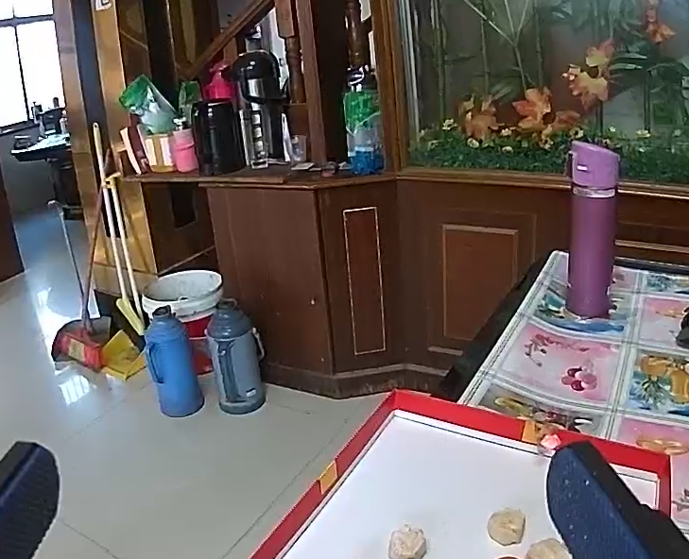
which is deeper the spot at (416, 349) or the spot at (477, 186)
The spot at (416, 349) is further away.

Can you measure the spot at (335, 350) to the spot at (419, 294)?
Best guess: 1.1ft.

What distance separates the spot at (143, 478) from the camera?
I'd say 5.2ft.

